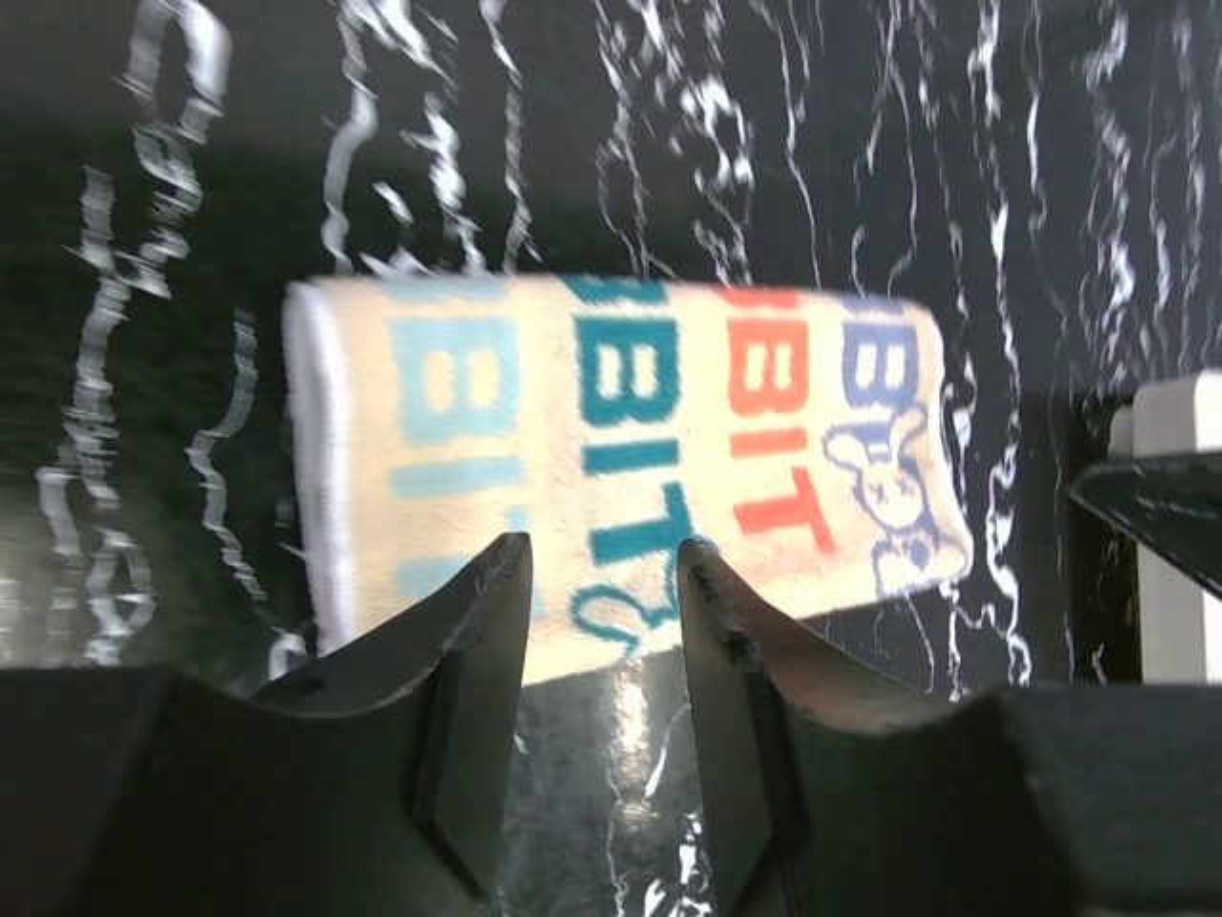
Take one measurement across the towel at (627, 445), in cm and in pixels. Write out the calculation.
Real size ≈ 12.1 cm
Opposite edges: (624, 281), (632, 655)
Apparent size = √((632 - 624)² + (655 - 281)²) = 374 px
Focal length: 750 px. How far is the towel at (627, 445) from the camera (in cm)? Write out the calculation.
Distance from the camera = focal length · real size / apparent size = 750 · 12.1 / 374 = 24.3 cm
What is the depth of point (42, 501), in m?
0.186
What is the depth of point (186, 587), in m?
0.202
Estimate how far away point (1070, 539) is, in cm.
41.8
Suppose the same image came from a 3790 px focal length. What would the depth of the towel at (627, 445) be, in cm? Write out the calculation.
Distance from the camera = focal length · real size / apparent size = 3790 · 12.1 / 374 = 122.6 cm
